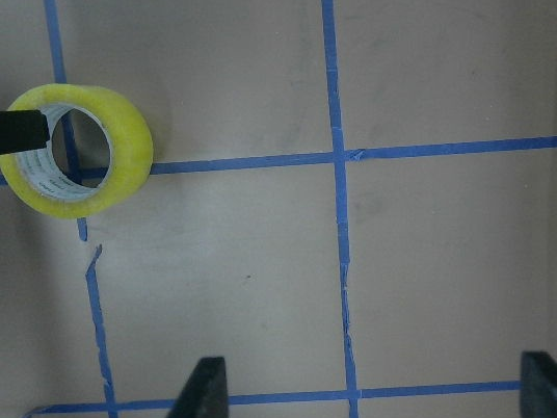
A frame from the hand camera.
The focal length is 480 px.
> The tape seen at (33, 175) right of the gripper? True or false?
false
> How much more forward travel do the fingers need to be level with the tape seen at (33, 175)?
approx. 25 cm
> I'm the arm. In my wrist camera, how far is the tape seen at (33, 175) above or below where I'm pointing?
up by 5 cm
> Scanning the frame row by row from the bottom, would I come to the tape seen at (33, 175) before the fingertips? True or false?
false
